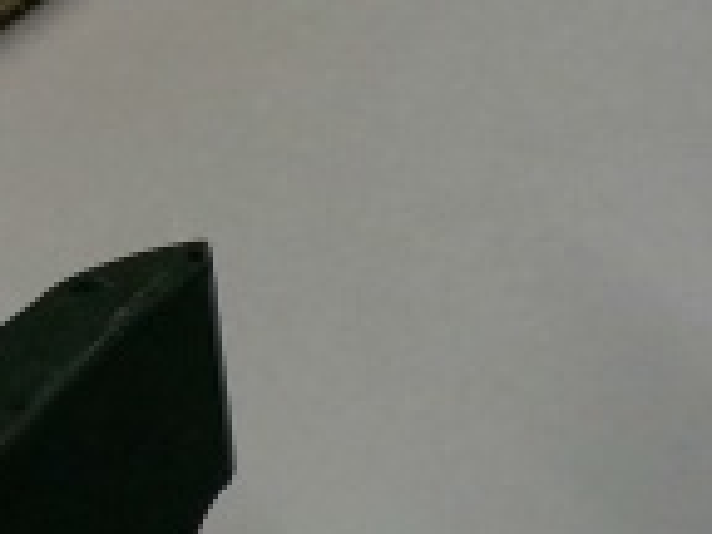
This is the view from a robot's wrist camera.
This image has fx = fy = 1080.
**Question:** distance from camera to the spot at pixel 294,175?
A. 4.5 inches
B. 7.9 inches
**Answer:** B

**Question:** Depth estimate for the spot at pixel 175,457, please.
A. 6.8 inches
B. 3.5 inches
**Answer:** B

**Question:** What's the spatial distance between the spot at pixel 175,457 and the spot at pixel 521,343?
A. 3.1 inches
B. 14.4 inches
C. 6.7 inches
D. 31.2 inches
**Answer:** A

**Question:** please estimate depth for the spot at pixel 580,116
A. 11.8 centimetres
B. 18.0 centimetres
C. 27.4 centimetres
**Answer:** B

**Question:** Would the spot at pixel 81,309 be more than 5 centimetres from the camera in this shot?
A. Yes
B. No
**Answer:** A

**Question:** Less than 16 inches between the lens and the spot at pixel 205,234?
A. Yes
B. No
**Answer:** A

